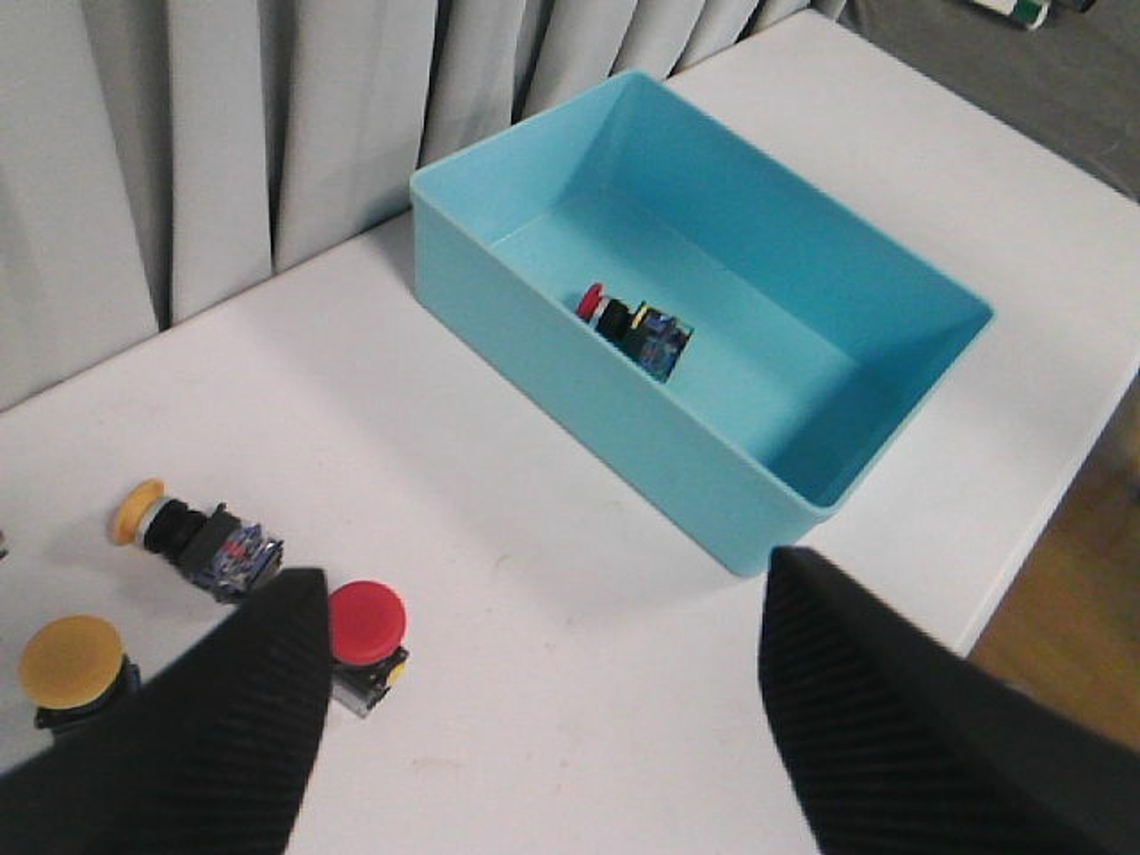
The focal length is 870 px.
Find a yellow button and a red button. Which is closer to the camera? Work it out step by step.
Yellow button: at (73, 659), depth: about 35.1 cm
Red button: at (366, 610), depth: about 39.0 cm
Compare the depths: 35.1 < 39.0
Answer: yellow button
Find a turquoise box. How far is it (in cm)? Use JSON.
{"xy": [825, 330], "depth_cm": 65.7}
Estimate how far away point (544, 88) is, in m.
0.693
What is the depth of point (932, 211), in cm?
80.1
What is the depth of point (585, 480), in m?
0.543
